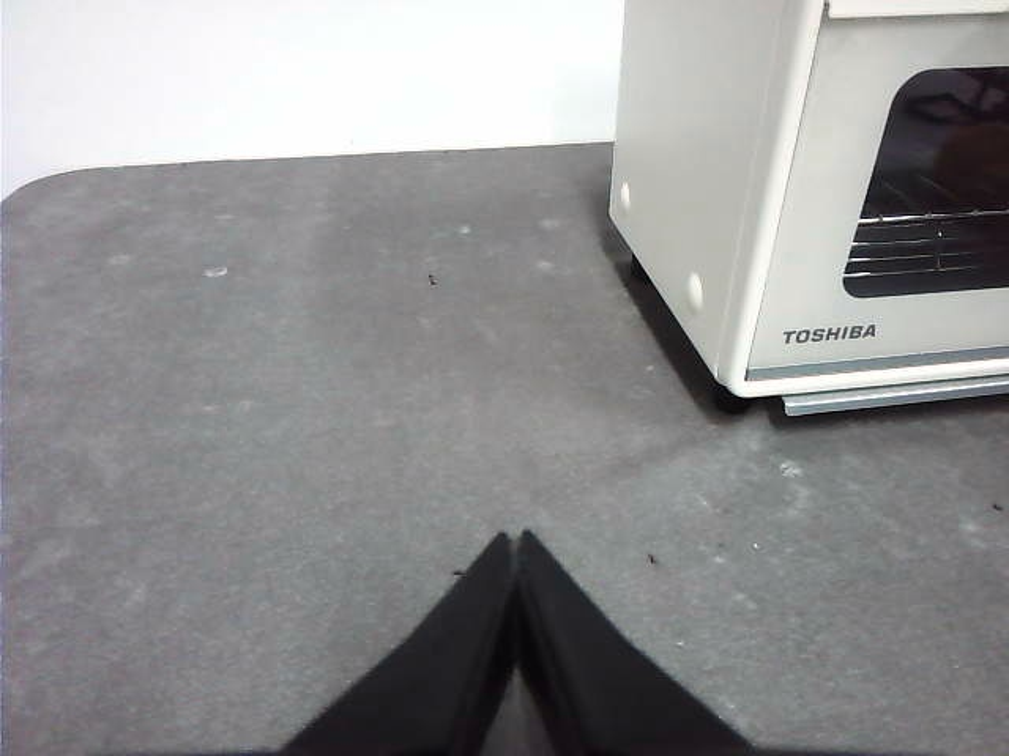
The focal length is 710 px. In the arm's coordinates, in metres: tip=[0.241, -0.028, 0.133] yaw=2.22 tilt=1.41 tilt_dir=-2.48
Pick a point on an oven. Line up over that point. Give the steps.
Oven: at (789, 189)
Spot straight below the gripper: below the picture
Gap right in the picture ≈ 0.101 m
Gap up in the picture ≈ 0.176 m
Picture right, in the arm's axes = (cos(yaw), sin(yaw)) = (cos(2.22), sin(2.22)) = (-0.605, 0.797)
Picture up, in the arm's axes = (-sin(yaw), cos(yaw)) = (-0.797, -0.605)
Move = gap right * picture right + gap up * picture up = 0.101 * (-0.605, 0.797) + 0.176 * (-0.797, -0.605) = (-0.201, -0.026) m
New position = tip + move = (0.241, -0.028) + (-0.201, -0.026) = (0.040, -0.054) m
Length of the move = sqrt((-0.201)^2 + (-0.026)^2) = 0.203 m
Lined up before the move (within 0.02 m)? 0.203 >= 0.02, so no
